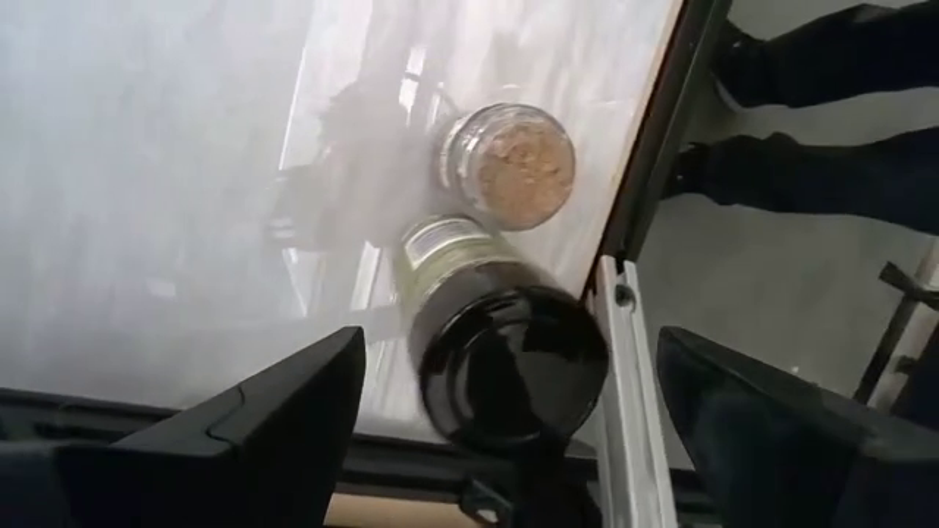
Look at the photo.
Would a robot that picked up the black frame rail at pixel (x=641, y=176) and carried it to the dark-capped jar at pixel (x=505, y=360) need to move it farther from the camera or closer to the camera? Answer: closer
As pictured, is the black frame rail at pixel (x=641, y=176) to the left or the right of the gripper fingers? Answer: right
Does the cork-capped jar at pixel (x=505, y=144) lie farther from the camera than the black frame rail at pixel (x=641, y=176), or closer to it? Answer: closer
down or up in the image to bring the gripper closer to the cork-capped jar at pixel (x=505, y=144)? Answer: up
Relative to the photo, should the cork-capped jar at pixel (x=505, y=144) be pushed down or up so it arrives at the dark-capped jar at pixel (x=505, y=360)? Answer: down
